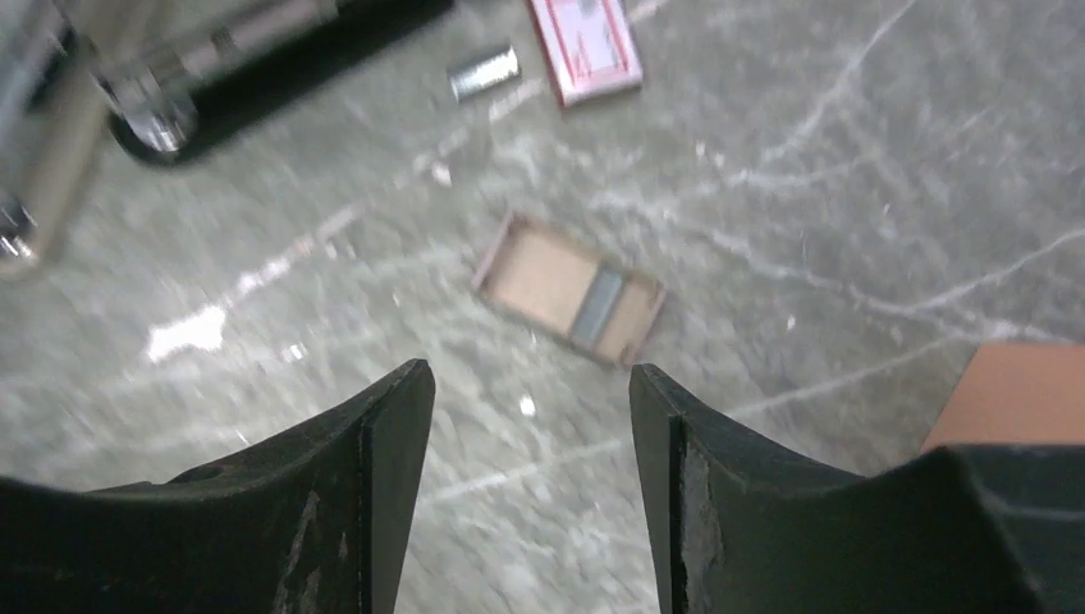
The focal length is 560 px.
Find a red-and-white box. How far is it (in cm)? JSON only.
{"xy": [581, 26], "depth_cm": 25.0}
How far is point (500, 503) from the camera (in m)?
0.25
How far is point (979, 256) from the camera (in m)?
0.28
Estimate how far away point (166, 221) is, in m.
0.24
